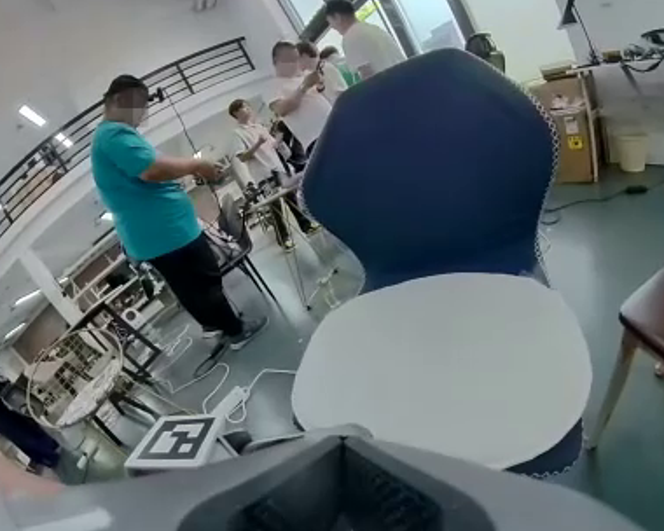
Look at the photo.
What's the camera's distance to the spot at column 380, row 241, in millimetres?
519 mm
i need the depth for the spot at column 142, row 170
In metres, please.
0.932 m
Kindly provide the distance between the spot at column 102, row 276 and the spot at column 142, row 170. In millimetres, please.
4395 mm
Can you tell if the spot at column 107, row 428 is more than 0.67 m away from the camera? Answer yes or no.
yes
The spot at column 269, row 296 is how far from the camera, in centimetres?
195.8 cm
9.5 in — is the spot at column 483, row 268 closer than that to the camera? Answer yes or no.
no
